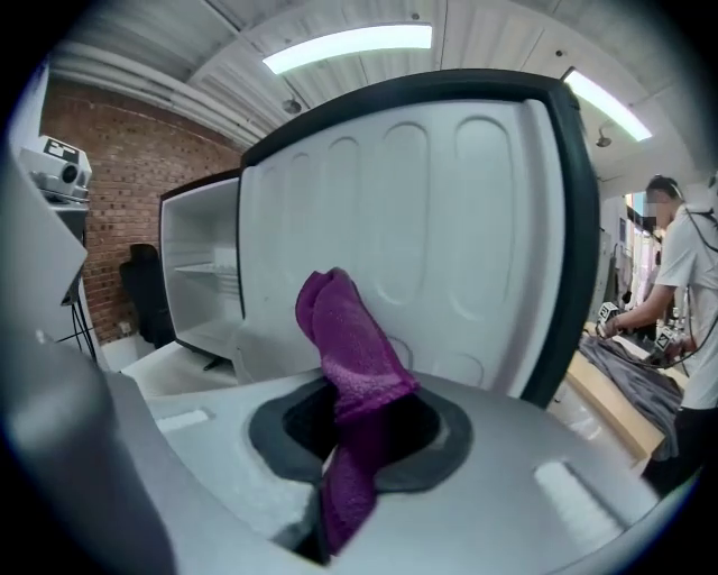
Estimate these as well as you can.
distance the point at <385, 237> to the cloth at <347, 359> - 8.3 centimetres
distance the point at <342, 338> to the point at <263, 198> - 19.7 centimetres
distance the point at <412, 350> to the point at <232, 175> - 41.3 centimetres
